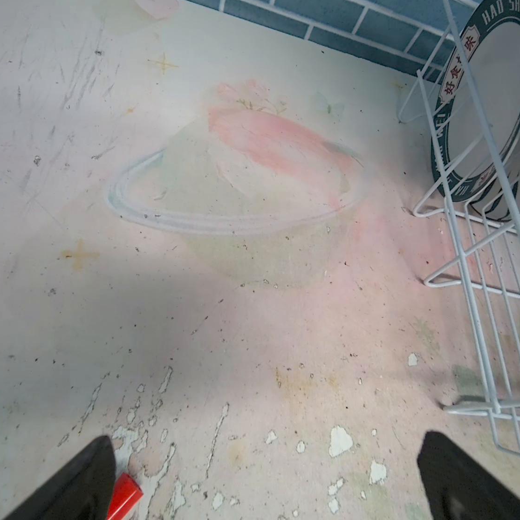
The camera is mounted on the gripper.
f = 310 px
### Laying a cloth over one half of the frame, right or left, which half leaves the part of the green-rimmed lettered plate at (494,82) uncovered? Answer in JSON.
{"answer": "left"}

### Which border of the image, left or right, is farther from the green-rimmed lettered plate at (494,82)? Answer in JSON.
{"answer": "left"}

